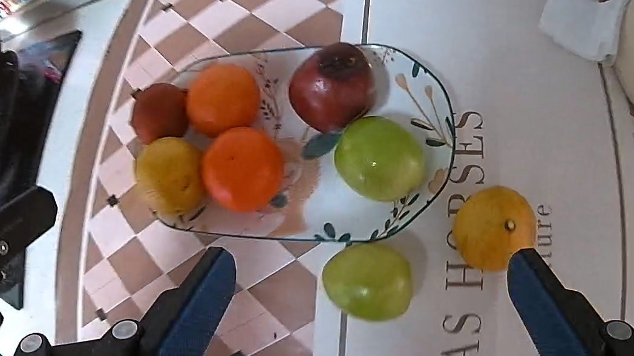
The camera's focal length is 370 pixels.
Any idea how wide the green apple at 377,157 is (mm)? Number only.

59

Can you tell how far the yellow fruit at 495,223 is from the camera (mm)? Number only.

216

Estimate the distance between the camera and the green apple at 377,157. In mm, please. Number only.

237

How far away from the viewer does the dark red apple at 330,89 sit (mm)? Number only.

248

